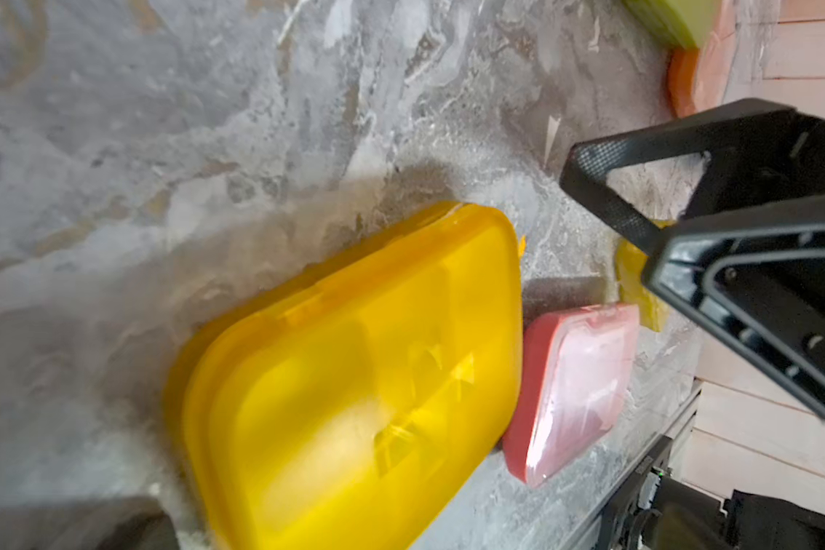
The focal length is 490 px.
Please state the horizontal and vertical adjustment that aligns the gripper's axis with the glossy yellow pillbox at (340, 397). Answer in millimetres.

14 mm left, 21 mm up

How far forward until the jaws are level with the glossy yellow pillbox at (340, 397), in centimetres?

1.2 cm

